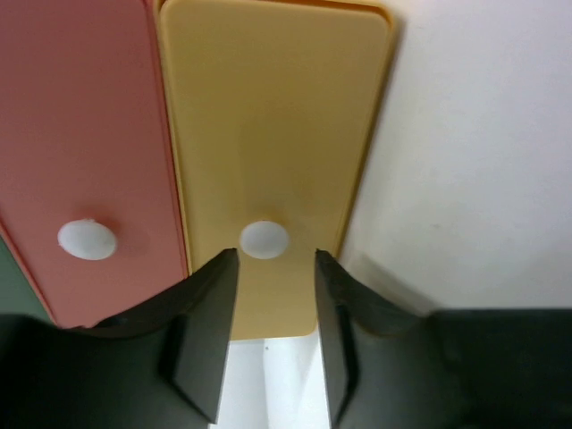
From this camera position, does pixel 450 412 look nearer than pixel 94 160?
Yes

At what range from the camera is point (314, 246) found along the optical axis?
16.5 cm

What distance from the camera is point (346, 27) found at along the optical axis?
104mm

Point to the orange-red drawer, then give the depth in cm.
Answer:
[80,116], 11.2 cm

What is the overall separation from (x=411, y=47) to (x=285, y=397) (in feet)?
1.249

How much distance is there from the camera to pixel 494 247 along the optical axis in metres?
0.070

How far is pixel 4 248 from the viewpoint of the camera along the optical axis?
14.5 centimetres

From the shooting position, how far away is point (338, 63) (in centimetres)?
11.1

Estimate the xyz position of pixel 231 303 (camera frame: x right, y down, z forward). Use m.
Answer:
(-0.022, 0.033, 0.132)

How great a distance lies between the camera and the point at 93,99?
109 mm

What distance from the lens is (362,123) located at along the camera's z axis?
0.414 ft

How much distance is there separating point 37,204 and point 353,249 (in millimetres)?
128

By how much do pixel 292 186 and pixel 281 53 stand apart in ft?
0.167

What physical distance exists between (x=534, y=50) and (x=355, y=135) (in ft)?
0.233

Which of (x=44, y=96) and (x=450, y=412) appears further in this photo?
(x=44, y=96)

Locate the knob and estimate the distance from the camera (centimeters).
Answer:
(264,239), 15.2 centimeters

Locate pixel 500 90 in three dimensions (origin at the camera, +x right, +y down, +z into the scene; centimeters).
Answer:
(4.1, -2.4, 6.8)

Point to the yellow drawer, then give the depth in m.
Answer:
[268, 116], 0.120 m

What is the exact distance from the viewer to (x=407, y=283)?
106 millimetres

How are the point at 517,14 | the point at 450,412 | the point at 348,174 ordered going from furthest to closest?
the point at 348,174 > the point at 517,14 > the point at 450,412
